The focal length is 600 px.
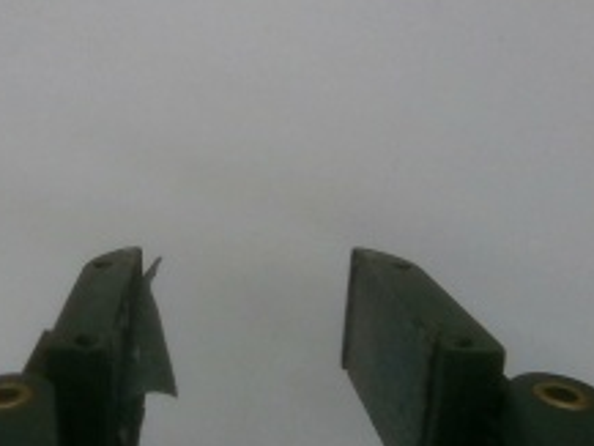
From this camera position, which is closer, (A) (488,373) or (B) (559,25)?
(A) (488,373)

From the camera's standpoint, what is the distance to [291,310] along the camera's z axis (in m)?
0.191

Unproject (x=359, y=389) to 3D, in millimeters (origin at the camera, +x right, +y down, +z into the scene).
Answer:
(10, 28, 101)

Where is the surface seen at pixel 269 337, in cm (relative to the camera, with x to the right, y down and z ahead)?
(-0.9, 3.6, 18.4)

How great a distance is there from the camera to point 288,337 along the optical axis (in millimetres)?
185

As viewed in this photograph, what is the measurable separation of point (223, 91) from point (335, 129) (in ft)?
0.153

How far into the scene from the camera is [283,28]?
264 mm

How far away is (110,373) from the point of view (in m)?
0.070

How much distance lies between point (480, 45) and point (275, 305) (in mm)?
158

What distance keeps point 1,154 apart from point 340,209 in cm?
12.4

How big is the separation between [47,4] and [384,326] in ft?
0.754

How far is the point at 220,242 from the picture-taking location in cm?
20.0

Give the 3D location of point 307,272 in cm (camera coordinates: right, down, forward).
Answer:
(0.3, 1.6, 20.0)

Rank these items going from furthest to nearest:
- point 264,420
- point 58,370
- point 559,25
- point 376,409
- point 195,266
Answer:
point 559,25 > point 195,266 > point 264,420 > point 376,409 > point 58,370

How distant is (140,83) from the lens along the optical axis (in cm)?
23.4

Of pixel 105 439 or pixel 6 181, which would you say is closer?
pixel 105 439

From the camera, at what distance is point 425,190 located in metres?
0.227

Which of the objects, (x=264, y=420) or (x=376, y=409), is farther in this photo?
(x=264, y=420)

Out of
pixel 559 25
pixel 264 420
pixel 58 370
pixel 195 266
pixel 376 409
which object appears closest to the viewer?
pixel 58 370

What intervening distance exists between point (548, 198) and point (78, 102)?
0.585ft

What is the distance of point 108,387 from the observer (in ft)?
0.228

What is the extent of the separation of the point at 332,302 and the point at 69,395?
13.2 centimetres

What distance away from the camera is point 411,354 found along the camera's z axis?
0.082 meters
